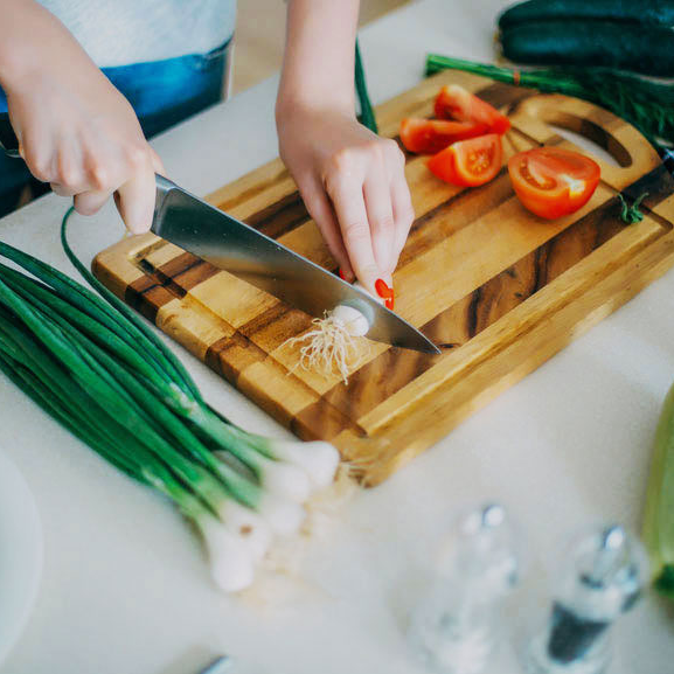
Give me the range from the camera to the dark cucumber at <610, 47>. About 106.6 centimetres.
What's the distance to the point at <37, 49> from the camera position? I'd say 77.1 centimetres.
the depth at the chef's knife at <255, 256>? Roughly 82.9 centimetres.
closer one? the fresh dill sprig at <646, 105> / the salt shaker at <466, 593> Closer: the salt shaker
